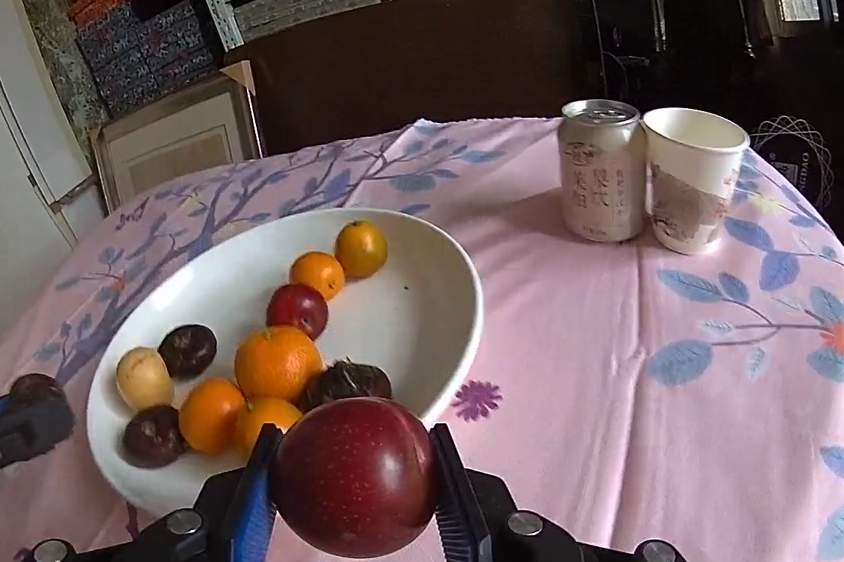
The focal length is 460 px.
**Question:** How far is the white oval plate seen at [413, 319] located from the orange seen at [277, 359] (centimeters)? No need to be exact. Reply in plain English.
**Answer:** The estimated distance from the orange seen at [277, 359] to the white oval plate seen at [413, 319] is 9 cm.

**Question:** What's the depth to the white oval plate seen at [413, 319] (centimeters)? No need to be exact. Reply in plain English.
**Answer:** The camera sees the white oval plate seen at [413, 319] at a depth of 28 cm.

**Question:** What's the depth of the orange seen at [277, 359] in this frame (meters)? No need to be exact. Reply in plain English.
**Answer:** The depth of the orange seen at [277, 359] is 0.23 m.

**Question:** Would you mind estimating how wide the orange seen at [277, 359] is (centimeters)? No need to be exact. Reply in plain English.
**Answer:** The width across the orange seen at [277, 359] works out to 4 cm.

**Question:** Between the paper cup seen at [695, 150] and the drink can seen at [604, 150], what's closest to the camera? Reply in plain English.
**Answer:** Between the paper cup seen at [695, 150] and the drink can seen at [604, 150], the one that comes first in depth is the paper cup.

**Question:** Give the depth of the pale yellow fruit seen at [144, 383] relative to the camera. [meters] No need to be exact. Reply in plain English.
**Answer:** The distance from the camera to the pale yellow fruit seen at [144, 383] is 0.25 m.

